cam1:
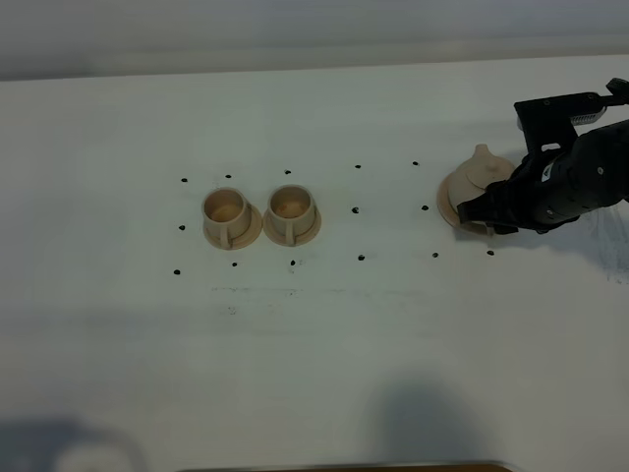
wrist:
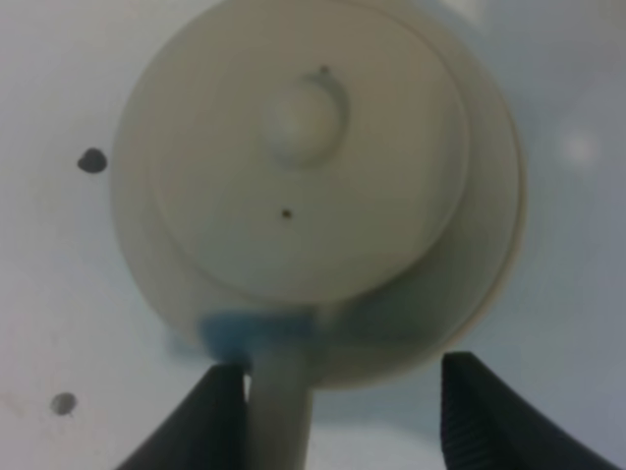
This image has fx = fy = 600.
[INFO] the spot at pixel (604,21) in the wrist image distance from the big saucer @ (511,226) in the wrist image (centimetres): 7.0
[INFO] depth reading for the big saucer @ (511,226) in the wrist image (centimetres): 17.2
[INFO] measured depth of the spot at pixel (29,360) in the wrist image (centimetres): 18.0
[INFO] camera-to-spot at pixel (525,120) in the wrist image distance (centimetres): 18.1
